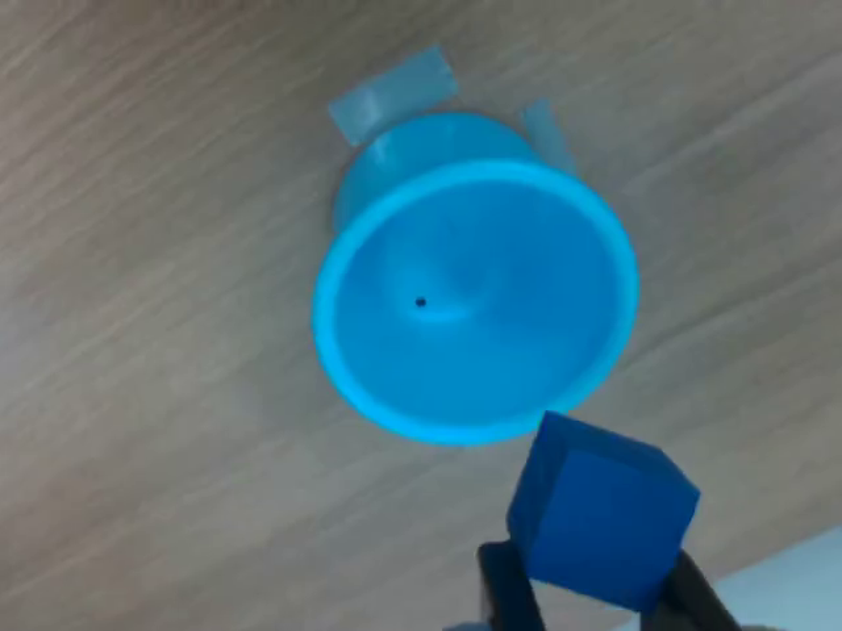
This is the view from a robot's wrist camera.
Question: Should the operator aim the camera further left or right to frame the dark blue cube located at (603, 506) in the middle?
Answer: Right

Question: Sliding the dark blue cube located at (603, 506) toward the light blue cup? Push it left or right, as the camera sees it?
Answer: Left

